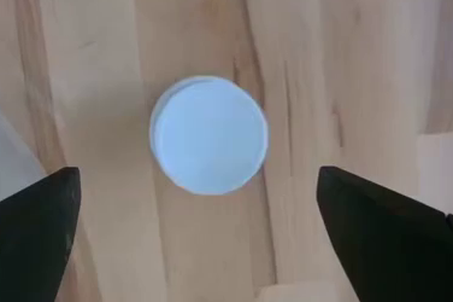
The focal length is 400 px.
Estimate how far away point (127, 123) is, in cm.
19.4
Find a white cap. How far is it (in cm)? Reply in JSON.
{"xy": [207, 121], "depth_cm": 13.1}
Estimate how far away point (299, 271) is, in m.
0.202
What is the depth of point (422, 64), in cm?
19.4
